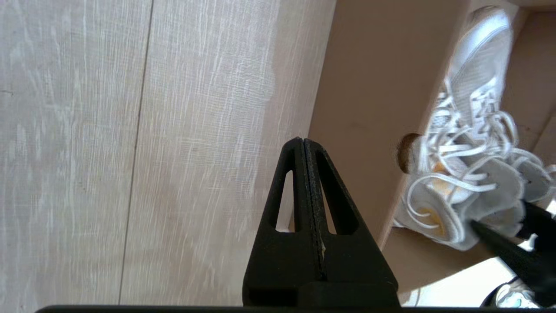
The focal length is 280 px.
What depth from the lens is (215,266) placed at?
292 millimetres

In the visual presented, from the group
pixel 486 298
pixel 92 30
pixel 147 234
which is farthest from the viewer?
pixel 486 298

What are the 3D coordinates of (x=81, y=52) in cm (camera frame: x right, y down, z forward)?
(-12.1, -6.7, 17.5)

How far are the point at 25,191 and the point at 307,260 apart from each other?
210 millimetres

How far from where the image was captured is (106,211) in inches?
8.59

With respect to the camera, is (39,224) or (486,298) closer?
(39,224)

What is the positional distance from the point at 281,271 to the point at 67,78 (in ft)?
0.613

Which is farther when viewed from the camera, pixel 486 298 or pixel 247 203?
pixel 486 298

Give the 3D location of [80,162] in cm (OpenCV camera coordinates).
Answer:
(-13.8, 0.1, 19.7)

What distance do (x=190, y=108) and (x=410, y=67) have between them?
16.0cm

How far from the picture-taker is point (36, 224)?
198 mm

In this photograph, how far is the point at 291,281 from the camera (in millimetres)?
69

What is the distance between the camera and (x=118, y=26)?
0.587 ft

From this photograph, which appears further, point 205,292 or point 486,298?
point 486,298

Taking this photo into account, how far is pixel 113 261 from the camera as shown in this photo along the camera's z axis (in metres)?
0.236

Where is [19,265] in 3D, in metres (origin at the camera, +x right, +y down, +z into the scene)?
(-0.185, 0.076, 0.203)

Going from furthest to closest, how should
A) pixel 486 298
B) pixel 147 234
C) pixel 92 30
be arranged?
pixel 486 298
pixel 147 234
pixel 92 30

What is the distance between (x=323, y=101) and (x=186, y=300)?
24.2 centimetres

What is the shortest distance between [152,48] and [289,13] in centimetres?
10.9

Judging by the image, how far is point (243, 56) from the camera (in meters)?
0.224

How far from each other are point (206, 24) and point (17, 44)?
0.111 meters

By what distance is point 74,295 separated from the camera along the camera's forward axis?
231 millimetres

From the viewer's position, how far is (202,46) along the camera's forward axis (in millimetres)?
207
